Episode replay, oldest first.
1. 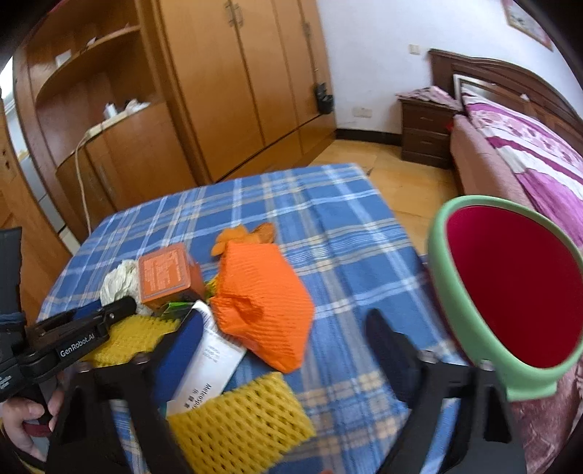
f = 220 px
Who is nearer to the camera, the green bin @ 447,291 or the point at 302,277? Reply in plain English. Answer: Checking the green bin @ 447,291 against the point at 302,277, the one with less depth is the green bin @ 447,291.
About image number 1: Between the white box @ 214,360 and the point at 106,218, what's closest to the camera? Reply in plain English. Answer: Measured from the camera, the closer of the white box @ 214,360 and the point at 106,218 is the white box @ 214,360.
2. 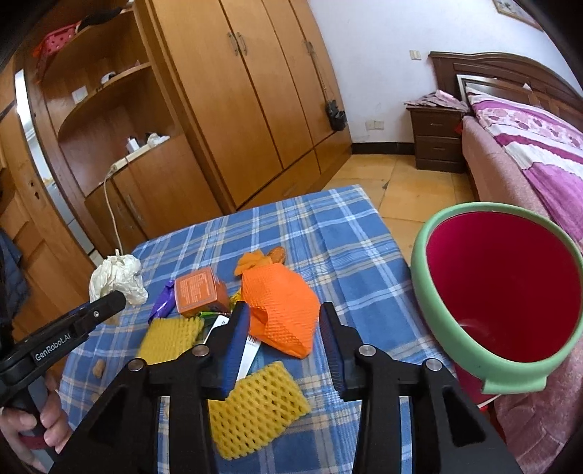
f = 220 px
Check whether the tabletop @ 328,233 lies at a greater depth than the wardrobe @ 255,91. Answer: nope
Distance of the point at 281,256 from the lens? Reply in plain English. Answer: Relative to the camera, the point at 281,256 sits at a depth of 27.8 cm.
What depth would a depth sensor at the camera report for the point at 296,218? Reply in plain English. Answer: Along the camera's viewing axis, the point at 296,218 is 37.3 cm out.
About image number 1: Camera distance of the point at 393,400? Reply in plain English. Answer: The scene depth at the point at 393,400 is 11.3 cm.
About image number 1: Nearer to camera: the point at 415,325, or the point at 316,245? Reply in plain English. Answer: Measured from the camera, the closer of the point at 415,325 and the point at 316,245 is the point at 415,325.
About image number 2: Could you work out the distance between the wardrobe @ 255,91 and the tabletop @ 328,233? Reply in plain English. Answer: The distance separating the wardrobe @ 255,91 and the tabletop @ 328,233 is roughly 99.3 cm.
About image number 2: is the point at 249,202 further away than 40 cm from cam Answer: yep
